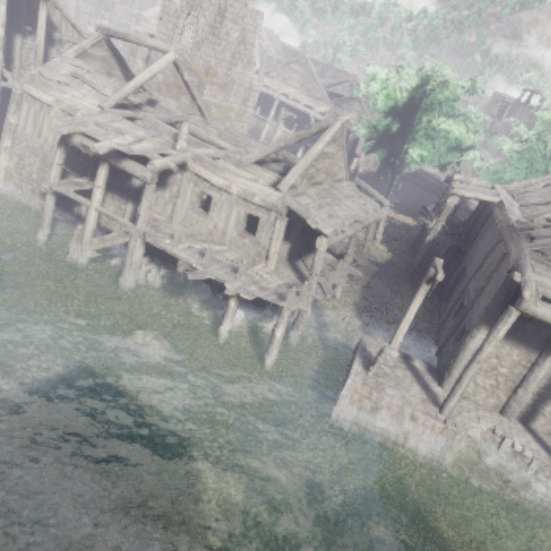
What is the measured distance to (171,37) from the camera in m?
38.1

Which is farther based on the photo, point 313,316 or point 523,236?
point 313,316

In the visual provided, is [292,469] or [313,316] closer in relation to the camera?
[292,469]

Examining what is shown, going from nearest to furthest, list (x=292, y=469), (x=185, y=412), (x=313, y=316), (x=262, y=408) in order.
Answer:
1. (x=292, y=469)
2. (x=185, y=412)
3. (x=262, y=408)
4. (x=313, y=316)

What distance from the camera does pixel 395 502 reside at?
566 inches

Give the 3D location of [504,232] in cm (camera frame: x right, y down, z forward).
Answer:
(981, -177, 2116)

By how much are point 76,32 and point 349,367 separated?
28443 millimetres

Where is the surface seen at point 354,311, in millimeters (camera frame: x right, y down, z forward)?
(3968, 1870, 24778)

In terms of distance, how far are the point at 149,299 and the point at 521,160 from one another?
26.9 m

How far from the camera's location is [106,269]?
73.4ft

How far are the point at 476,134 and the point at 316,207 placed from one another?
20.9 meters

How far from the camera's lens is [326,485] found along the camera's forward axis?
1430 cm

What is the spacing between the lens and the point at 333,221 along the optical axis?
2161 centimetres

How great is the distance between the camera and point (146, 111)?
27630 millimetres

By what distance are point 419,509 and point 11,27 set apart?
32.6 meters

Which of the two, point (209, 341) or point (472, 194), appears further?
point (472, 194)

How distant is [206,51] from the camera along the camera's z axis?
3650 cm

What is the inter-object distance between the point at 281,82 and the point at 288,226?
106 ft

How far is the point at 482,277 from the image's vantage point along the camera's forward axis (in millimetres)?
21157

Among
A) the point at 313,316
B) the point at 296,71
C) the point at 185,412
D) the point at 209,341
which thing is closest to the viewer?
the point at 185,412

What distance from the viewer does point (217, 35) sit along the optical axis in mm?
35818

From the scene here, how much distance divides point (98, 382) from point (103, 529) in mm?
5515

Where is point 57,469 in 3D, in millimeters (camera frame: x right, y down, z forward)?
(-5164, 4671, 12079)
